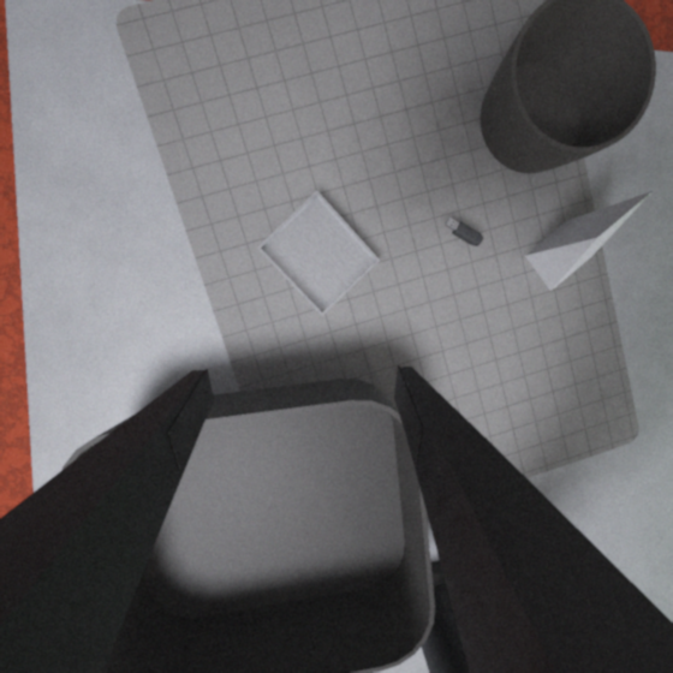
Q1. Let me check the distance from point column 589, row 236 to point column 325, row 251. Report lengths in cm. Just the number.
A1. 23.5

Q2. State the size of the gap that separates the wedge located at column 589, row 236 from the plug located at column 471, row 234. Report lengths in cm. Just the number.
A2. 5.5

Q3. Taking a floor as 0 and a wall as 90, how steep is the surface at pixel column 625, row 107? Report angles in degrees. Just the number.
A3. 84

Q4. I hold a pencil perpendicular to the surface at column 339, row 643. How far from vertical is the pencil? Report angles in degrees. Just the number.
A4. 90

